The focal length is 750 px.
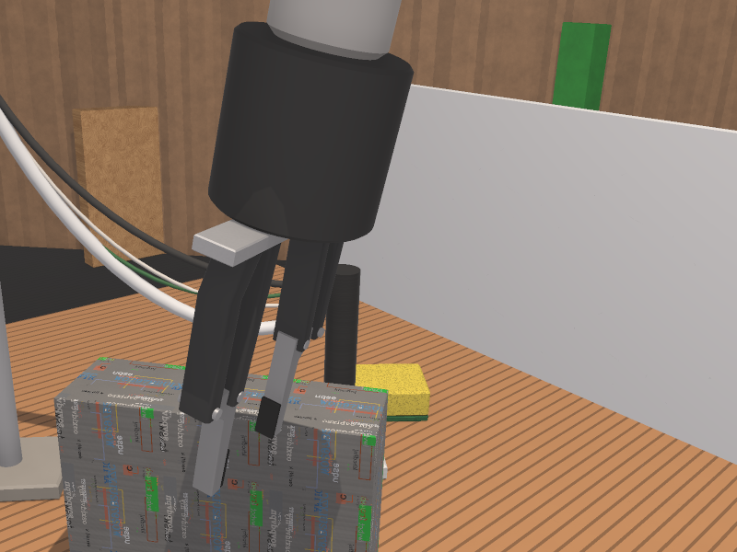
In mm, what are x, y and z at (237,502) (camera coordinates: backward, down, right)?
(-469, 142, -82)

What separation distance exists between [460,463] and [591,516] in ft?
0.41

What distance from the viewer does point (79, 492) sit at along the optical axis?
1.592 feet

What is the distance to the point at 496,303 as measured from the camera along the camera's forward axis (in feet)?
3.37

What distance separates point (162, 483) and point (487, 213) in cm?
64.5

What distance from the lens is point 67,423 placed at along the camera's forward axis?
1.537 feet

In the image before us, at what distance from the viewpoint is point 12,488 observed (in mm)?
610

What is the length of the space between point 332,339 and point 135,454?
8.32 inches

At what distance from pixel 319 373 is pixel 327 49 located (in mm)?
640

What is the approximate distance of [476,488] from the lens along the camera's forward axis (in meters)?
0.66

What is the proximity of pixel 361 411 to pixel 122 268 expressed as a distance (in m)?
0.25

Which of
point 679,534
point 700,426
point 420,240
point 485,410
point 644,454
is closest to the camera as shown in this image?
point 679,534

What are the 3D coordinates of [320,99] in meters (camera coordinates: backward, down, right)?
(-0.236, -0.056, -0.015)

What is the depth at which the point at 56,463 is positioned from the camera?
643mm

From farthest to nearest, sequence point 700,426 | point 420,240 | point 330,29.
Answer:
point 420,240 > point 700,426 > point 330,29

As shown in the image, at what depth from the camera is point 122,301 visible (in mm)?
1027

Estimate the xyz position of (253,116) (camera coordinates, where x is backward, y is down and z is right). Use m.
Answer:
(-0.244, -0.052, -0.037)

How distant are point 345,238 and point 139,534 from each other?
32.1 centimetres

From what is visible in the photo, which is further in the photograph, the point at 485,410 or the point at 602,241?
the point at 602,241

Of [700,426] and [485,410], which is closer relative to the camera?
[485,410]

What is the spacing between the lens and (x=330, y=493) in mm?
457

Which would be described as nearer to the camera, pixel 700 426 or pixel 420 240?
pixel 700 426

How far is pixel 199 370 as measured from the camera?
0.869 ft
